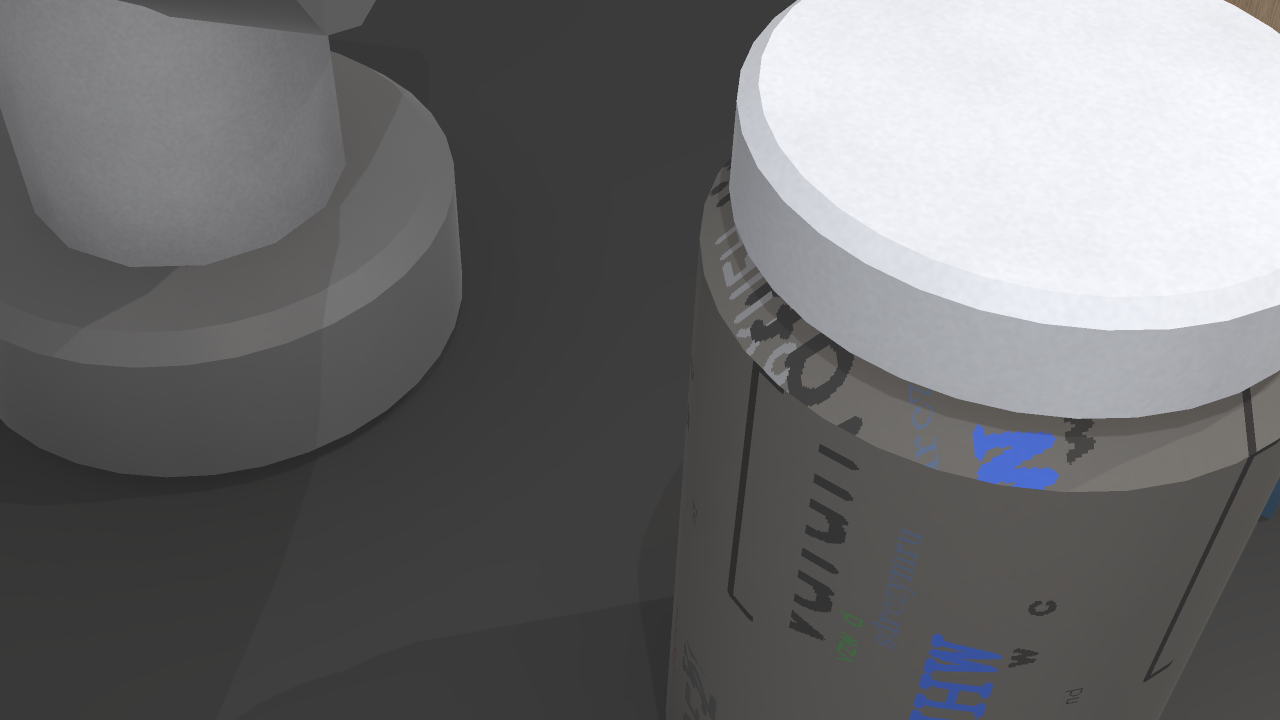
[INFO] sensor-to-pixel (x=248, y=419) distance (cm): 25.5
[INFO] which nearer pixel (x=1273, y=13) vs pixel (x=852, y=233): pixel (x=852, y=233)
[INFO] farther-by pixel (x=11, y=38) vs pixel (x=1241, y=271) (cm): 9.6
